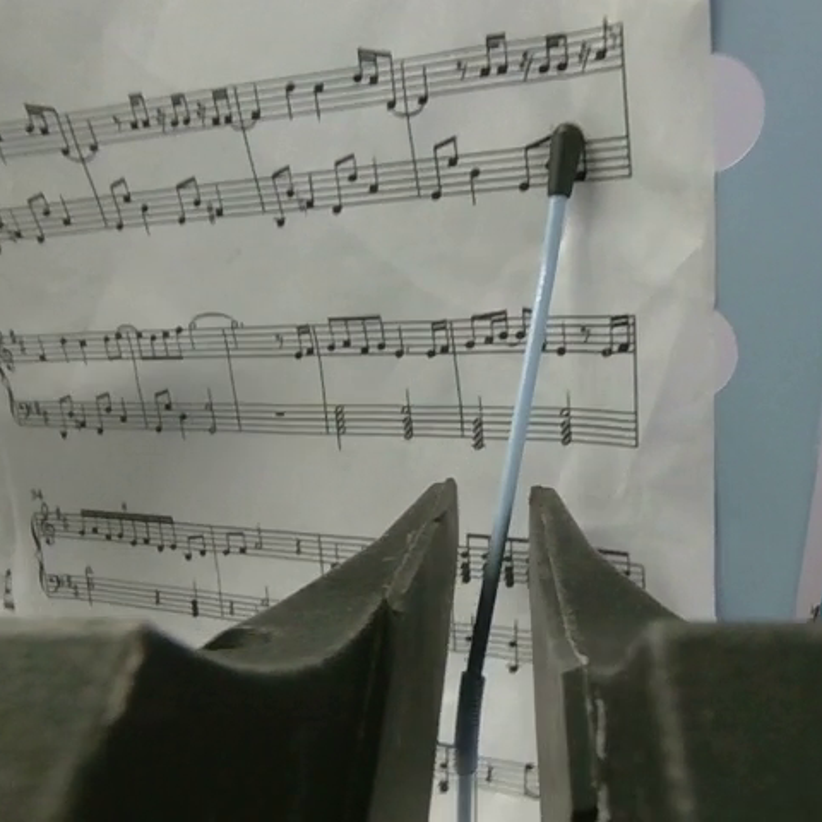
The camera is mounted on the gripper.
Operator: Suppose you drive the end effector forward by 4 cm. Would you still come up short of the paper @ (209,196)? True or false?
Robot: true
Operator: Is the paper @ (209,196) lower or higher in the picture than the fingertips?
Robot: higher
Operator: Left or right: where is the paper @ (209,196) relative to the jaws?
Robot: left
